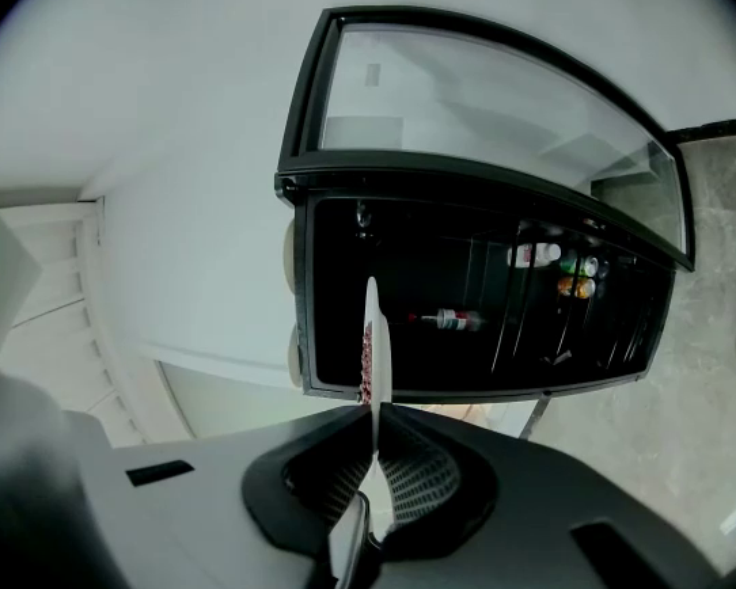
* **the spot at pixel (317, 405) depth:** 97.6 centimeters.
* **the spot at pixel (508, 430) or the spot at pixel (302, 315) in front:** The spot at pixel (302, 315).
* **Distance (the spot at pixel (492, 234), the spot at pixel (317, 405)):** 107.8 centimeters.
